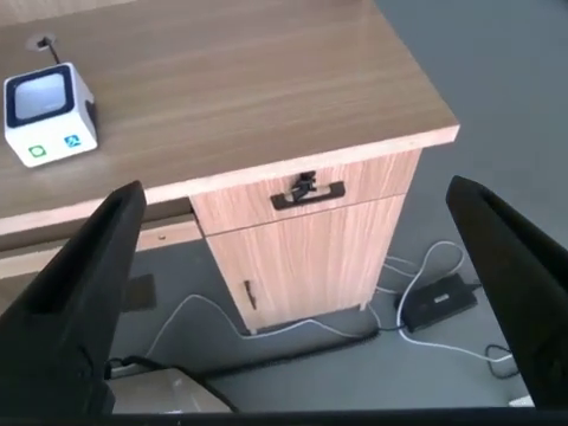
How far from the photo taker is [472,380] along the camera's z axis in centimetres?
96.8

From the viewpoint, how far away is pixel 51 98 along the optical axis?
0.454 metres

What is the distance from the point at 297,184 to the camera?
51.3 centimetres

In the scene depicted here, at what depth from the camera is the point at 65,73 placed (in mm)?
465

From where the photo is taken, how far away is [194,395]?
83.4 centimetres
